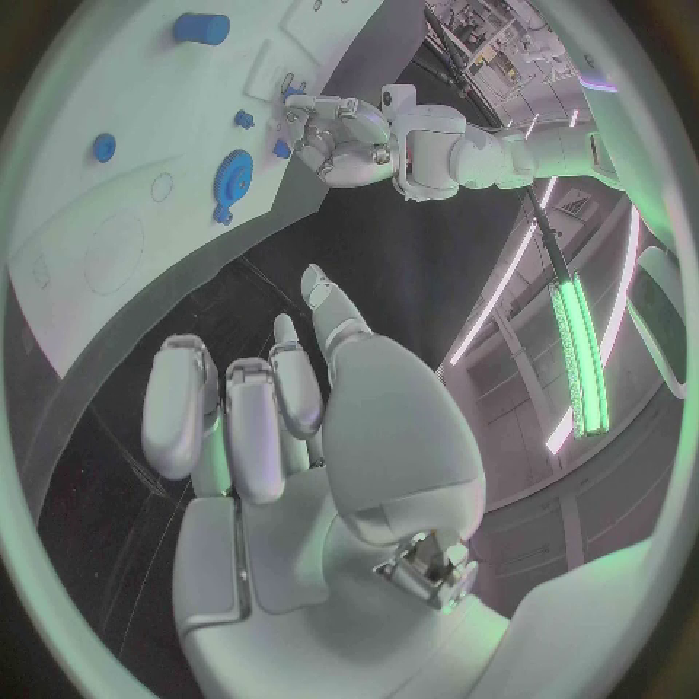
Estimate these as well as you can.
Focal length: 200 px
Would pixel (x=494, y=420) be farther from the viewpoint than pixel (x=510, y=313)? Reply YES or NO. NO
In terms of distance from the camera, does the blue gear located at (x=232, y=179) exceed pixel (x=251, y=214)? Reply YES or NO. NO
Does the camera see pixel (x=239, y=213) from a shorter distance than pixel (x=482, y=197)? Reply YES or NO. YES
